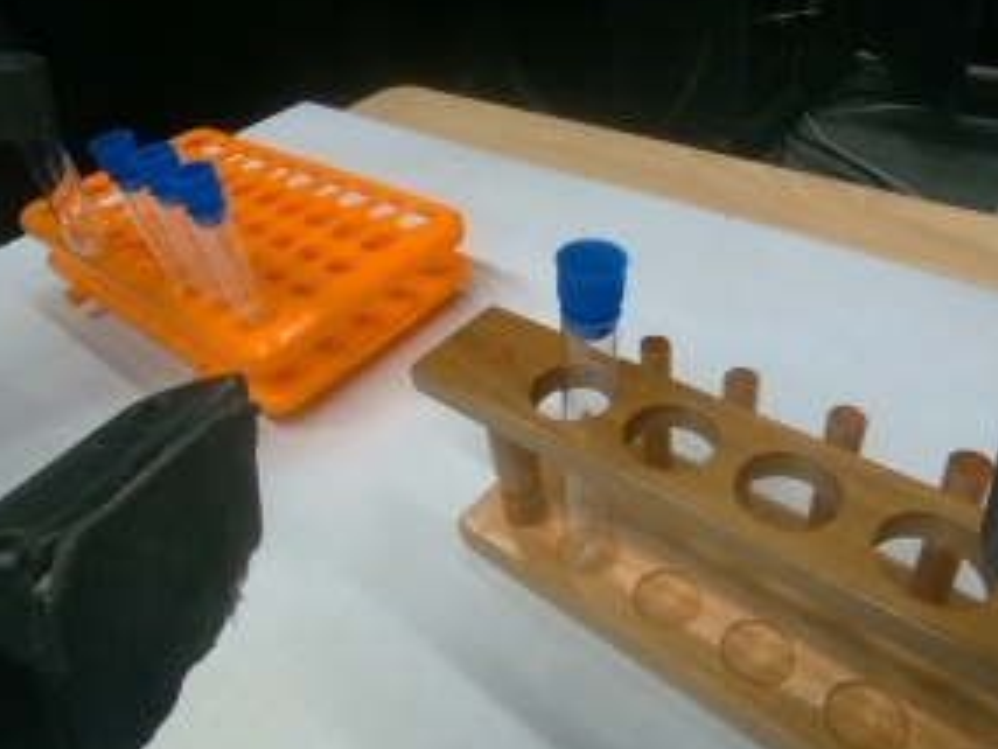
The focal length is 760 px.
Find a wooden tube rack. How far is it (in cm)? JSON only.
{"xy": [891, 677], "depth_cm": 20.0}
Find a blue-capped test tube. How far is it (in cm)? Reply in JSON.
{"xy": [194, 180], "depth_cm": 25.9}
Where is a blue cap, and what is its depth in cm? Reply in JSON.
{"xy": [590, 260], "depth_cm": 17.2}
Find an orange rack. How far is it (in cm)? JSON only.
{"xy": [348, 243], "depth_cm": 34.9}
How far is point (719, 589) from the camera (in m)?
0.23
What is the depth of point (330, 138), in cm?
56.6
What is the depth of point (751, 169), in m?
0.49
